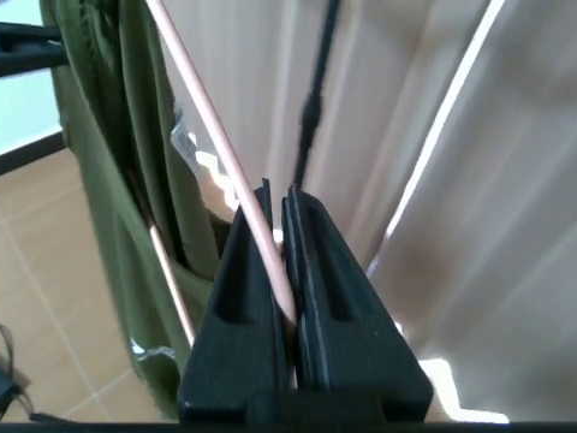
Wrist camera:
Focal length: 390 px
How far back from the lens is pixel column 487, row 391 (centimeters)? approx. 107.9 centimeters
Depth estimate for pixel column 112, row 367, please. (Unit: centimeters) approx. 110.8 centimeters
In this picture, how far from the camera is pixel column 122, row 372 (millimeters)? approx. 1101 millimeters
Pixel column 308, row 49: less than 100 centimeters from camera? yep
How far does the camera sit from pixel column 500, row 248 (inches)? approx. 31.0 inches
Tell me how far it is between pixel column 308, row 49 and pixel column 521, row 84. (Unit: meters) approx. 0.403 meters
